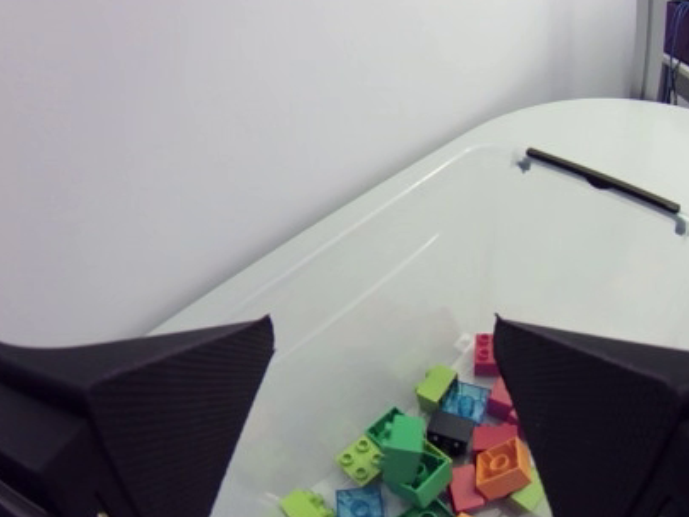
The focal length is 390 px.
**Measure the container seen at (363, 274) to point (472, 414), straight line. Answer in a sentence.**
That's roughly 0.143m.

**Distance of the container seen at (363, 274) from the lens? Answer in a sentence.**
The camera is 0.216m from the container seen at (363, 274).

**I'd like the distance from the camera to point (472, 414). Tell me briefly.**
Maybe 0.261m.

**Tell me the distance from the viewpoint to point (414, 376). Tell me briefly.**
0.286m, roughly.

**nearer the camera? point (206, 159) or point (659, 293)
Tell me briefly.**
Point (659, 293).

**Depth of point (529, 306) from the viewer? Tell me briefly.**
Somewhere near 0.280m.

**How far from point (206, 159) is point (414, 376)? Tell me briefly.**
~0.312m

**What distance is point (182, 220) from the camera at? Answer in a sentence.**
Point (182, 220) sits about 0.418m away.

